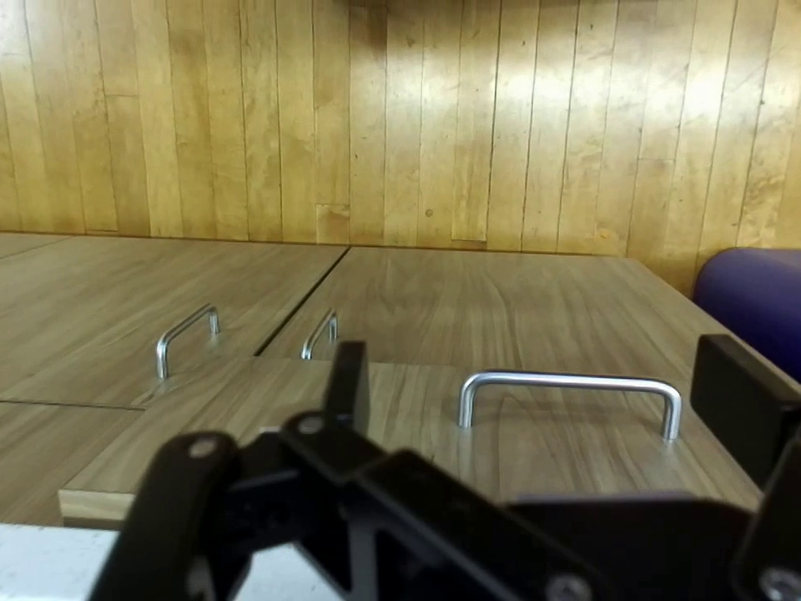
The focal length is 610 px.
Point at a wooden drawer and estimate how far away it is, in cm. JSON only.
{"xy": [446, 307], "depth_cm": 65.9}
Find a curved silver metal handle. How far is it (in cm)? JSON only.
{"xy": [609, 382], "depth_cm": 32.8}
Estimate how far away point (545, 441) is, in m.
0.313
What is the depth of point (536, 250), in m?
1.018
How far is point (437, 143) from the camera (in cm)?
98.4
